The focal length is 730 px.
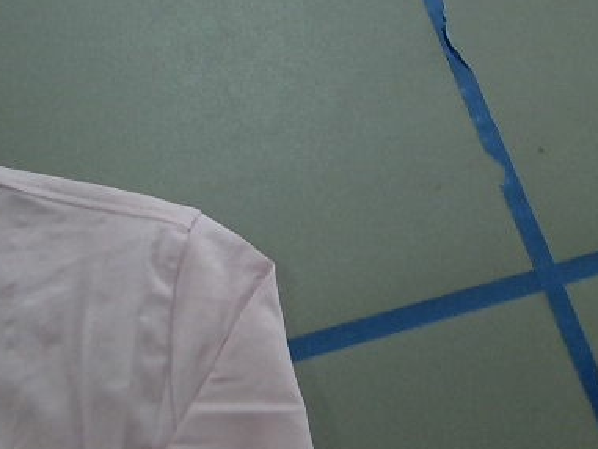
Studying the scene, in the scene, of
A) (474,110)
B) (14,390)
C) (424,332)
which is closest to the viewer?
(14,390)

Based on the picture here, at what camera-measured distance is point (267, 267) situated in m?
0.32

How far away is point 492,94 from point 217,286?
16.4 cm

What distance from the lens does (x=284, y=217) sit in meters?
0.33

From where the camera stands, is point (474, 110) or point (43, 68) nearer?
point (43, 68)

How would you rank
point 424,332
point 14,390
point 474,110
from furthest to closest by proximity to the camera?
point 474,110, point 424,332, point 14,390

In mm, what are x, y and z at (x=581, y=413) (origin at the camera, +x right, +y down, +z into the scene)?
(118, 79, 323)

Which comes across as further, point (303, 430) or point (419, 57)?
point (419, 57)

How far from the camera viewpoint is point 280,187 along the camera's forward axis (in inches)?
13.16

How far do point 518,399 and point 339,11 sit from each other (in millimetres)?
200

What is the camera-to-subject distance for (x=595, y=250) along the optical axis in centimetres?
34.5

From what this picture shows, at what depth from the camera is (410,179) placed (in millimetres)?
344

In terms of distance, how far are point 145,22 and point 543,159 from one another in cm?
20.3

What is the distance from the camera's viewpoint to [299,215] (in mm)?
331

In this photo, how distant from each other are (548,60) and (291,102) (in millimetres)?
133

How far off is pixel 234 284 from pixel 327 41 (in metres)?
0.13

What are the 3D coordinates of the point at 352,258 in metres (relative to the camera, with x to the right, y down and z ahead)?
(0.024, 0.015, 0.329)

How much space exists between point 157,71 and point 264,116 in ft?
0.18

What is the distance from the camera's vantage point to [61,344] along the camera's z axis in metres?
0.30

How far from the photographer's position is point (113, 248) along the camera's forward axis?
12.37 inches

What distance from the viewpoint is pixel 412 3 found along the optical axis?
372 millimetres

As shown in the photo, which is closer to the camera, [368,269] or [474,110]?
[368,269]

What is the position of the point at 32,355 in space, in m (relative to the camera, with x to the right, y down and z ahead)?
(-0.111, 0.055, 0.297)
